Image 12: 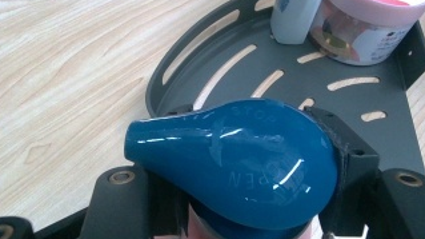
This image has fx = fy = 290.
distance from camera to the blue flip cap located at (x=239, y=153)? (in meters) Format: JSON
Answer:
{"estimate_m": 0.073}
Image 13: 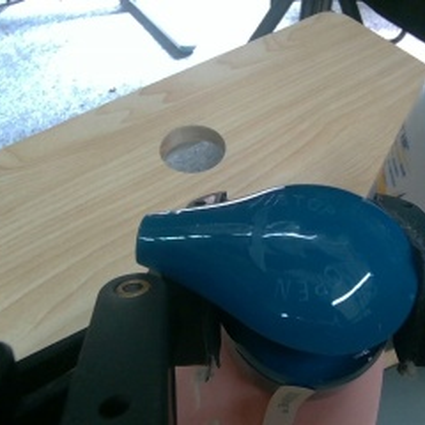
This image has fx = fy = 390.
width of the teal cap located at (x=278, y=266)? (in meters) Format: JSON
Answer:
{"estimate_m": 0.043}
